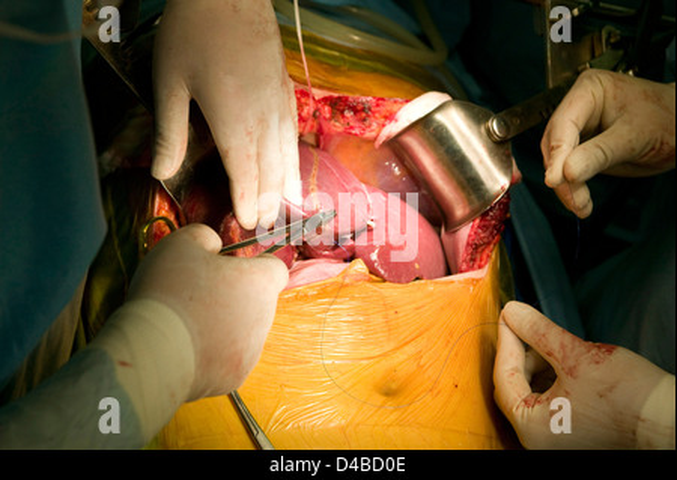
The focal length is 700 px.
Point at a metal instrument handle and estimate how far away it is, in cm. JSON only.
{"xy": [527, 113], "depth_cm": 57.9}
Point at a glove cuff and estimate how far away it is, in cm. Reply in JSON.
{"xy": [151, 360], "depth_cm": 42.5}
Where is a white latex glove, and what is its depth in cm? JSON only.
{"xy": [214, 303], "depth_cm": 47.3}
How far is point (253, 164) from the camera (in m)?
0.55
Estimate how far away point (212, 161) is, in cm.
59.0
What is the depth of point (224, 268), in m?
0.49
